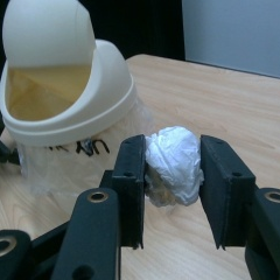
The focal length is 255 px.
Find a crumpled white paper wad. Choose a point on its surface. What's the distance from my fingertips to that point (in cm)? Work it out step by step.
Where the fingertips would meet: pixel (171, 154), depth ≈ 11.2 cm
Crumpled white paper wad: pixel (173, 162), depth ≈ 9.2 cm
Ahead = object depth - fingertip depth = 9.2 - 11.2 = -2.0 cm
Right of the fingertips ≈ -0.1 cm
Down from the fingertips ≈ 0.2 cm
Distance = √(ahead² + right² + down²) = √((-2.0)² + (-0.1)² + 0.2²) = 2.0 cm
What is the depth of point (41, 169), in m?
0.238
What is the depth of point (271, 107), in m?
0.405
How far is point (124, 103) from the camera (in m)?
0.232
